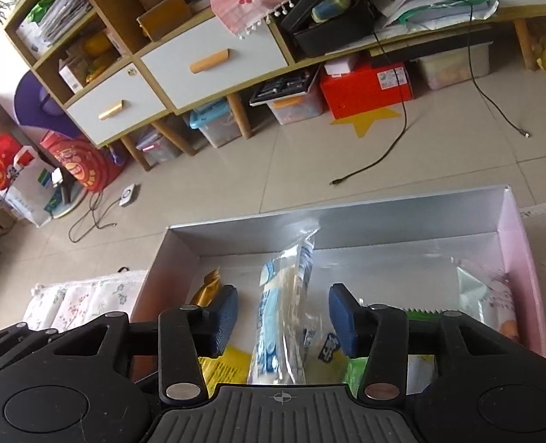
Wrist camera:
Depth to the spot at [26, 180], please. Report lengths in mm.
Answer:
I'd say 1309 mm.
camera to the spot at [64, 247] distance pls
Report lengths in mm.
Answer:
Approximately 1209 mm.
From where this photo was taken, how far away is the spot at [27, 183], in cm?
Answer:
I'd estimate 132.1 cm.
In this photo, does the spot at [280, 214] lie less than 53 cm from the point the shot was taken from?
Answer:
Yes
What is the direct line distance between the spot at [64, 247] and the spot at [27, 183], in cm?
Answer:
About 44.9 cm apart.
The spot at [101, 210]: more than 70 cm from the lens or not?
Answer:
Yes
